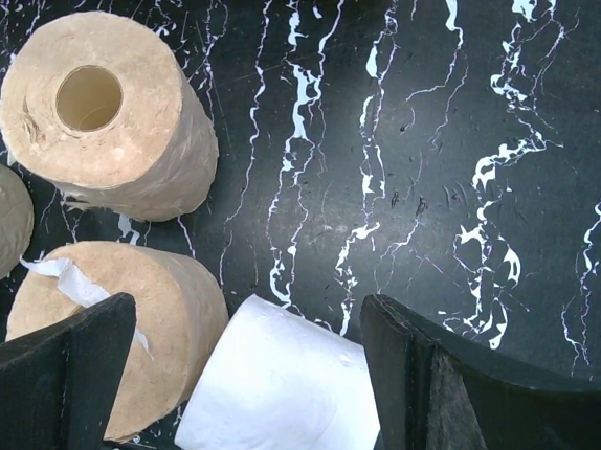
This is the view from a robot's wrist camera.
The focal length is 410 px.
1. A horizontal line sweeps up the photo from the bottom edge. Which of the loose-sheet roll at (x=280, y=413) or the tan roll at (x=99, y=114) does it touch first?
the loose-sheet roll
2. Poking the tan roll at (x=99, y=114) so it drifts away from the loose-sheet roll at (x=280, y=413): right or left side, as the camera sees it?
right
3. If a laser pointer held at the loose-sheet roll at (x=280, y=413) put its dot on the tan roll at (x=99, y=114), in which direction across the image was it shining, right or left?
left
